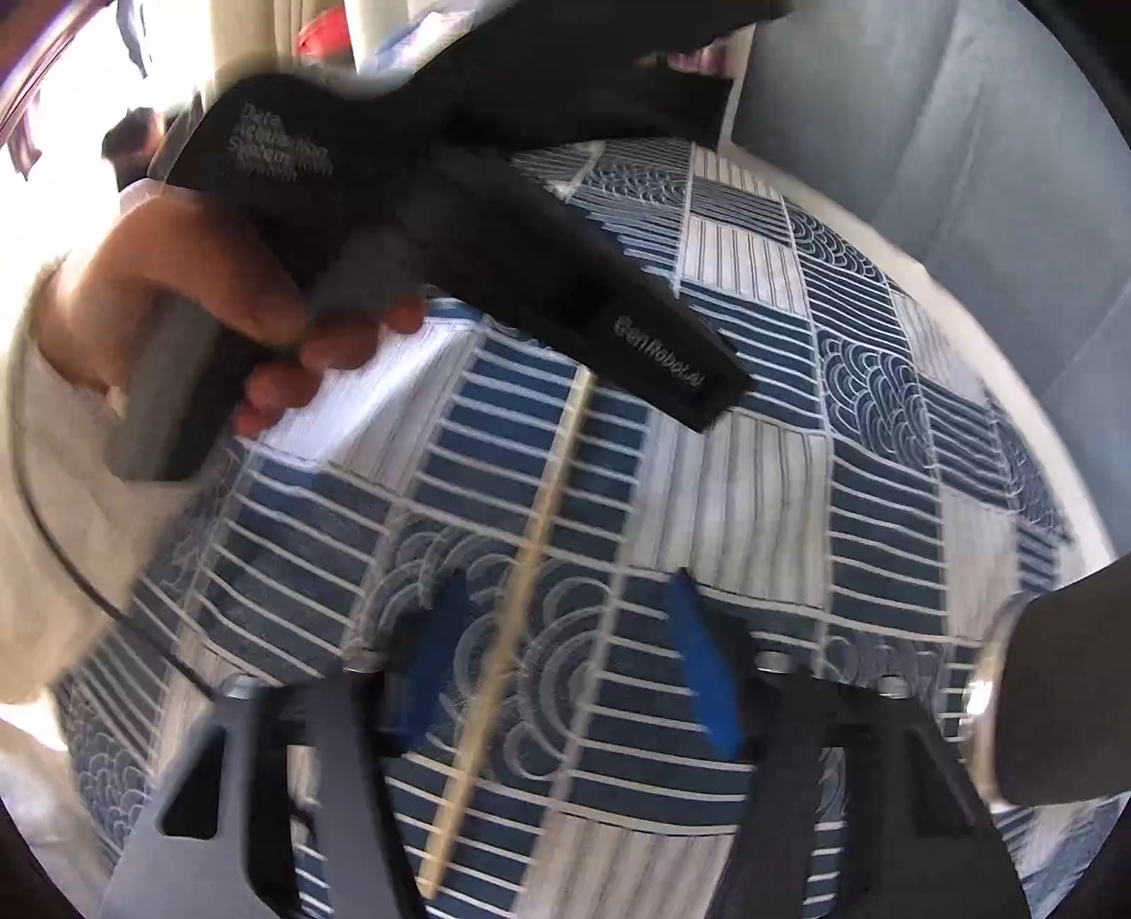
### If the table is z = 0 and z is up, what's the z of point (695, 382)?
It's 5.8 centimetres up.

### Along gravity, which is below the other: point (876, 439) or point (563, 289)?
Point (876, 439) is lower.

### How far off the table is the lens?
It's 13.1 centimetres up.

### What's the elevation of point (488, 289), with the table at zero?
Its height is 8.6 centimetres.

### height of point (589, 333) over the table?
It's 7.4 centimetres up.

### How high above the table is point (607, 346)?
Its height is 7.0 centimetres.

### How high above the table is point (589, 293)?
Its height is 8.2 centimetres.

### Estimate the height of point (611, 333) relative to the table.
Its height is 7.3 centimetres.

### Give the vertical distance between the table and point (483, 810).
Its height is 0.0 centimetres.

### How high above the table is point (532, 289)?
Its height is 8.5 centimetres.

